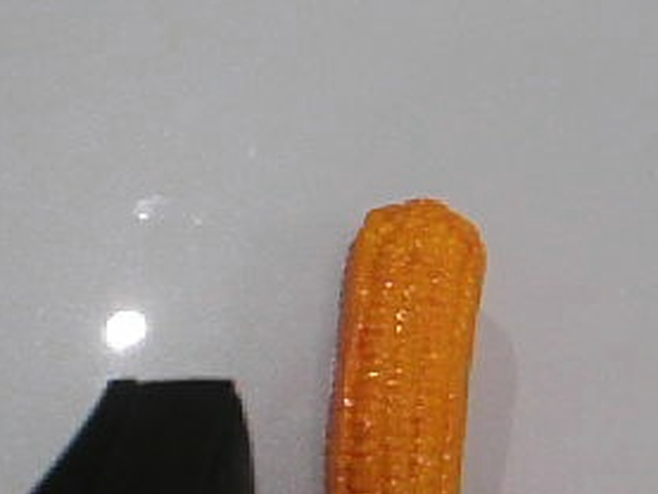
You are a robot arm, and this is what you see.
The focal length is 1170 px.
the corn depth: 34.7 centimeters
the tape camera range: Not in view
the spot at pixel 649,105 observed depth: 46.5 centimeters
